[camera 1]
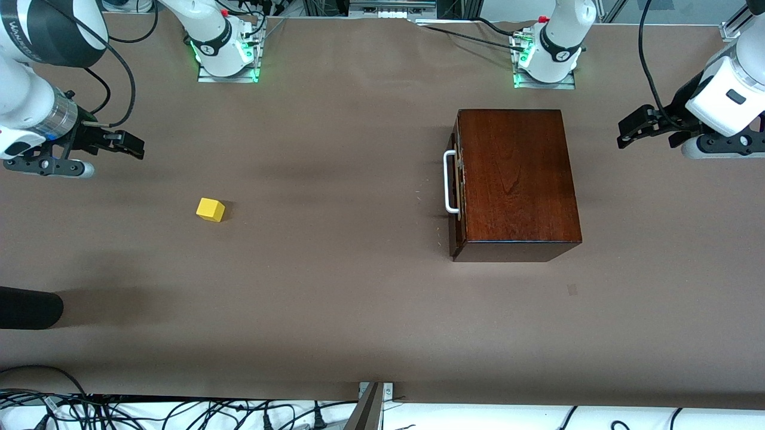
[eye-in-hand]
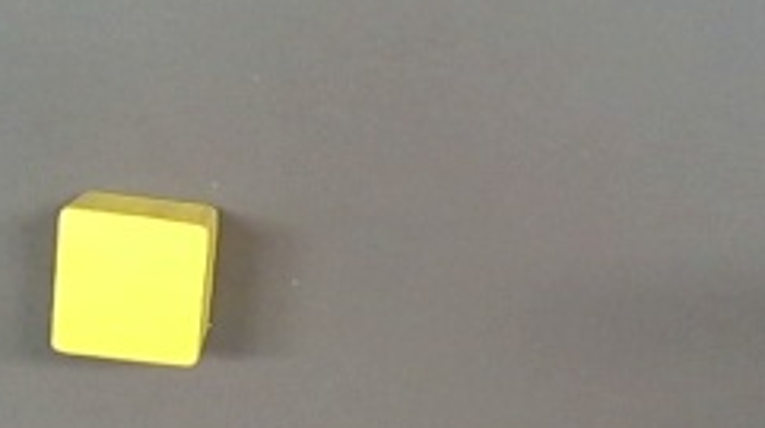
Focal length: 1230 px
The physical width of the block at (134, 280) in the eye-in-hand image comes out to 5.4 centimeters.
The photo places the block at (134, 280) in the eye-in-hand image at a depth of 40.6 centimeters.
